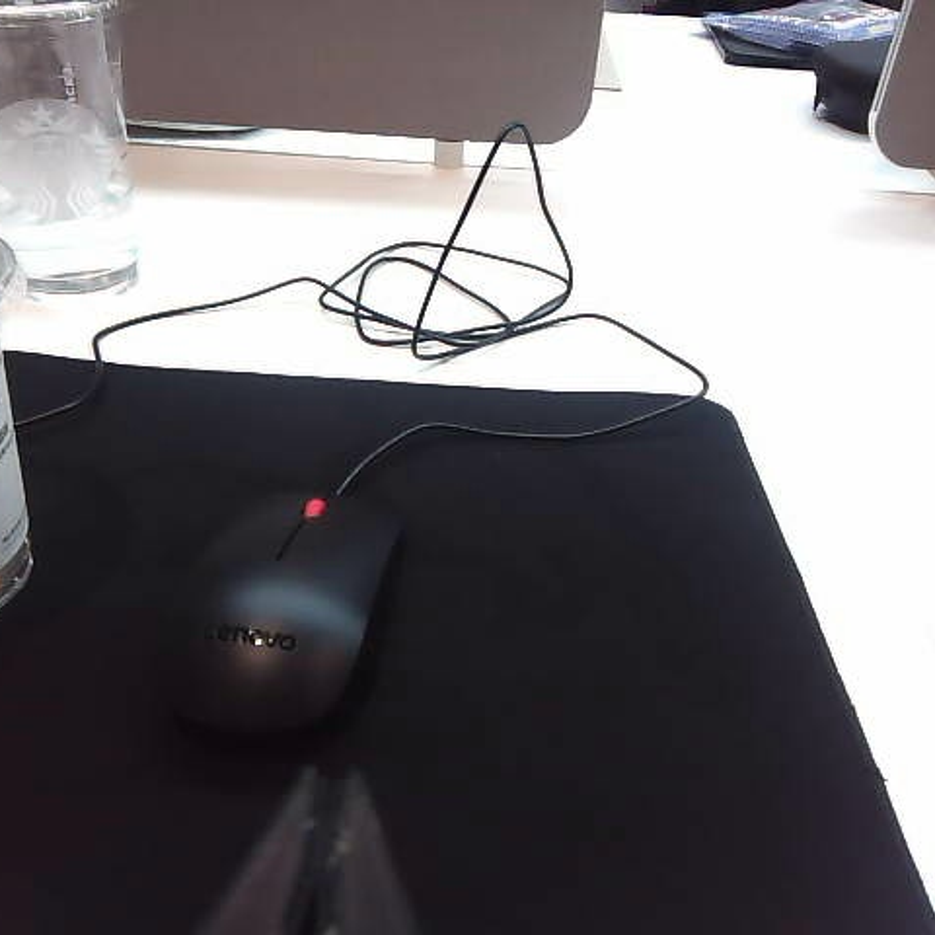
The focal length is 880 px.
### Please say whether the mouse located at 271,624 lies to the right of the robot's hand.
no

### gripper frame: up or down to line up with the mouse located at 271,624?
down

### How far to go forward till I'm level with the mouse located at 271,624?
~0.123 m

